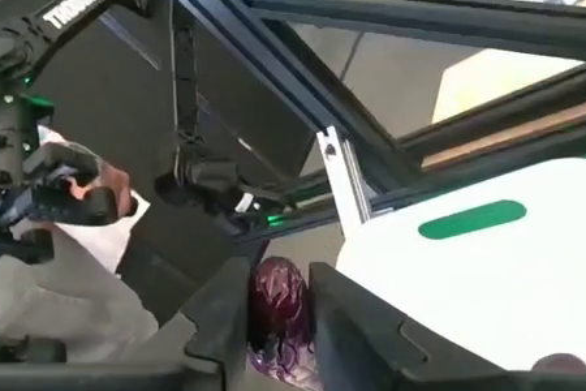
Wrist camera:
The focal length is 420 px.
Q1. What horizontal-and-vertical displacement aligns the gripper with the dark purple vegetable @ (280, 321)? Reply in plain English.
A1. Move 0.2 cm to the left and 0.2 cm down to align with the dark purple vegetable @ (280, 321).

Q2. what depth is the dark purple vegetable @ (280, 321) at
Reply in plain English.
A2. 9.4 cm.

